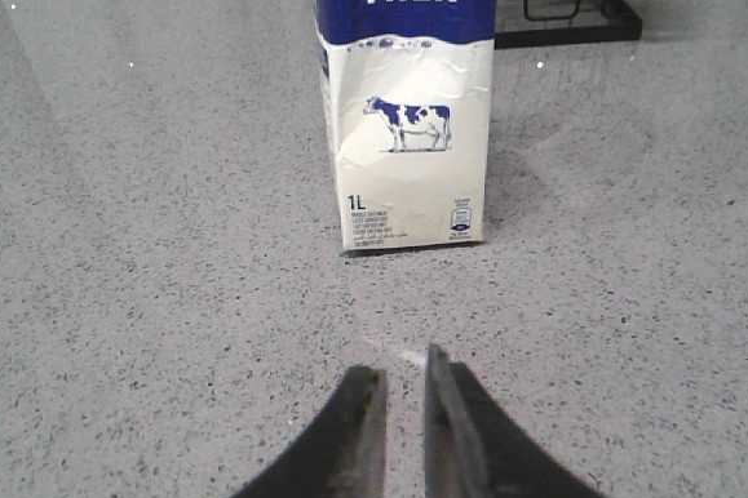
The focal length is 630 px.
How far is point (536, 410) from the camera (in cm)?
25.6
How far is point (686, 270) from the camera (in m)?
0.313
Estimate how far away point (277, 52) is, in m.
0.536
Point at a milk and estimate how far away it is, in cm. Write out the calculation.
Location: (406, 43)
Edge pixels: (326, 114), (488, 114)
Size in pixels = 488 - 326 = 162 px
Real size ≈ 7.2 cm
Depth = focal length * real size / size in pixels = 630 * 7.2 / 162 = 28.0 cm
